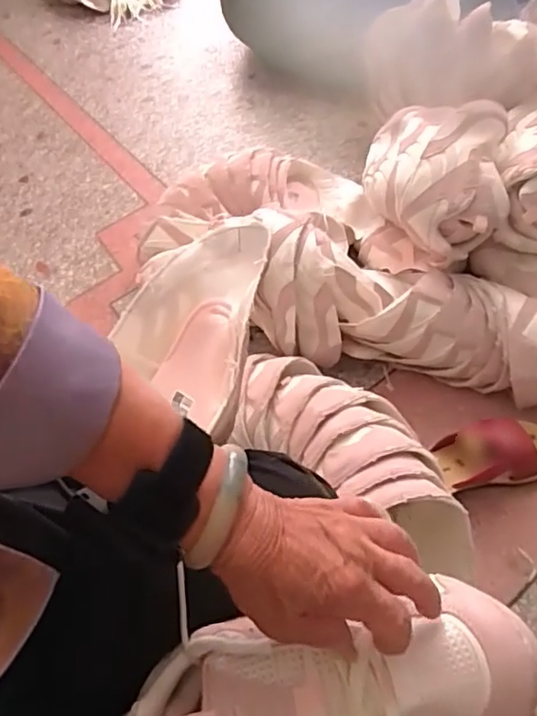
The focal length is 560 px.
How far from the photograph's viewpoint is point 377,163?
0.862 meters

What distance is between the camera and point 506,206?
2.457 ft

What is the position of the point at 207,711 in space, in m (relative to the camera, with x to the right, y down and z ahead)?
(-0.035, 0.193, 0.341)

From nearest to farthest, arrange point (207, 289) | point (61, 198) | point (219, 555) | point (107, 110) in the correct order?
1. point (219, 555)
2. point (207, 289)
3. point (61, 198)
4. point (107, 110)

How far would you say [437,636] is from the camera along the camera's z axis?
36.3cm

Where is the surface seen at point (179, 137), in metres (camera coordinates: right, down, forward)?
(-0.203, -0.508, 1.210)

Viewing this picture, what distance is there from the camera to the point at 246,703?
0.340m

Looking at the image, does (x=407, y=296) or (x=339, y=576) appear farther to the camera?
(x=407, y=296)

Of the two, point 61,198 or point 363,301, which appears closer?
point 363,301

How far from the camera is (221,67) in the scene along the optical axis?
1.328 meters

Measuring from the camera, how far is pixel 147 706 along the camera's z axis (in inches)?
13.83

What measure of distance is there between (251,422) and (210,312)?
222mm

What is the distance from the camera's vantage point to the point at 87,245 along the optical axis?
1050 millimetres

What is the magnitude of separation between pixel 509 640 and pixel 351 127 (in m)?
1.086

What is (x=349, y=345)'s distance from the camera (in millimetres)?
823

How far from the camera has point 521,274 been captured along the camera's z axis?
0.818 metres

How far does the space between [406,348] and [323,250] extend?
0.587 feet

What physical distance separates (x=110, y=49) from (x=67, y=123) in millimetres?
323

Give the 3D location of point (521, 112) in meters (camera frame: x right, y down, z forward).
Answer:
(0.389, -0.386, 0.838)

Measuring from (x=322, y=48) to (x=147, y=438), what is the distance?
1194 millimetres

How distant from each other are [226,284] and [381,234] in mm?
466

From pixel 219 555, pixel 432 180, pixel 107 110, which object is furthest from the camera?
pixel 107 110

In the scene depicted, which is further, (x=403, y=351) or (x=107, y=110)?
(x=107, y=110)
